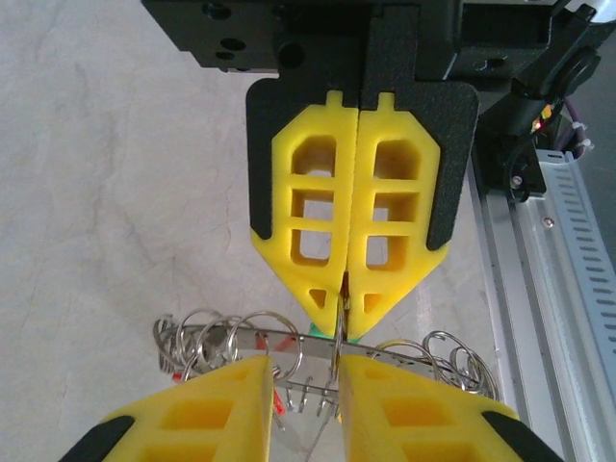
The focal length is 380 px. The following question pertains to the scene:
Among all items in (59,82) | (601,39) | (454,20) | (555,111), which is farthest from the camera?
(59,82)

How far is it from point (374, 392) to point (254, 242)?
46mm

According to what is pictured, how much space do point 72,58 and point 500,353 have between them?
561 millimetres

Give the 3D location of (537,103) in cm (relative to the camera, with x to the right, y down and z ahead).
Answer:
(23.1, -12.7, 36.8)

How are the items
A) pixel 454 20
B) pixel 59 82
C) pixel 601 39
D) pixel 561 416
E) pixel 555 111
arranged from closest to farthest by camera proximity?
pixel 454 20, pixel 561 416, pixel 601 39, pixel 555 111, pixel 59 82

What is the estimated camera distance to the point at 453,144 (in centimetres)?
8.6

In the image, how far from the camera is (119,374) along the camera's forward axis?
28.3 cm

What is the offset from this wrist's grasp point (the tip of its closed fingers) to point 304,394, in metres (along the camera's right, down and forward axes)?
(0.001, 0.084, 0.184)

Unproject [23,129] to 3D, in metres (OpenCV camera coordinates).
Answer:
(-0.294, -0.109, 0.394)

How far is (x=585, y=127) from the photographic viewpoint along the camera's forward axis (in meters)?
0.444

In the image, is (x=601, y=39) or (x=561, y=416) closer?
(x=561, y=416)

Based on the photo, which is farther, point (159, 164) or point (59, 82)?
point (59, 82)

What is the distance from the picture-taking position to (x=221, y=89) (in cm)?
44.4

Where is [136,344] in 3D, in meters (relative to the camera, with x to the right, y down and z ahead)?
(-0.131, 0.088, 0.295)

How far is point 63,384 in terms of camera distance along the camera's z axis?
0.910 feet

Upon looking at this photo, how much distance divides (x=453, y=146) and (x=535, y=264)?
0.330m

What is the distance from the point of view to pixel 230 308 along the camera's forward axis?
31.4 cm

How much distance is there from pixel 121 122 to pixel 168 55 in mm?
122

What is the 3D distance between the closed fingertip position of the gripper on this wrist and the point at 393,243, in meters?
0.041

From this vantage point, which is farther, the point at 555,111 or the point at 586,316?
the point at 555,111

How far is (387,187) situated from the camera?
9.0 cm

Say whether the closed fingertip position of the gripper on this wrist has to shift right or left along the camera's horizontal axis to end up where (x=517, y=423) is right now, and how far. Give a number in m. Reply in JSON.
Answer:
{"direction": "right", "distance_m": 0.034}

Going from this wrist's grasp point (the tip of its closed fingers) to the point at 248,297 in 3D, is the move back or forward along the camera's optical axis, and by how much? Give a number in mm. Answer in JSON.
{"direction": "forward", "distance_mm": 228}

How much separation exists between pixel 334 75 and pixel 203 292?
0.266m

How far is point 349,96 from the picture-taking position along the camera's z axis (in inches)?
3.36

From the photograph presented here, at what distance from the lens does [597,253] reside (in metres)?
0.364

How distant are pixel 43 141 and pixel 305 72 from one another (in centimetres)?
41.0
